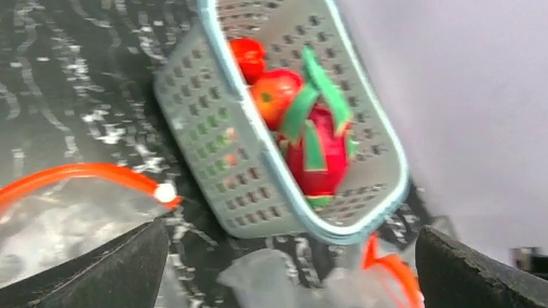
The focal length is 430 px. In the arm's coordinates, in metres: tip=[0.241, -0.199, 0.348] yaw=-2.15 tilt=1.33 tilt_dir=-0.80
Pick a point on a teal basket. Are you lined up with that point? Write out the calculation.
Teal basket: at (272, 2)
Spot straight below the gripper: (45, 291)
Error right in the image ~ 0.146 m
Error up in the image ~ 0.333 m
Image right, in the arm's axes = (cos(yaw), sin(yaw)) = (cos(-2.15), sin(-2.15)) = (-0.547, -0.837)
Image up, in the arm's axes = (-sin(yaw), cos(yaw)) = (0.837, -0.547)
Move = error right * image right + error up * image up = 0.146 * (-0.547, -0.837) + 0.333 * (0.837, -0.547) = (0.199, -0.304) m
New position = tip + move = (0.241, -0.199) + (0.199, -0.304) = (0.440, -0.503) m
Length of the move = sqrt(0.199**2 + (-0.304)**2) = 0.363 m
Lined up (within 0.02 m)? 0.363 >= 0.02, so no
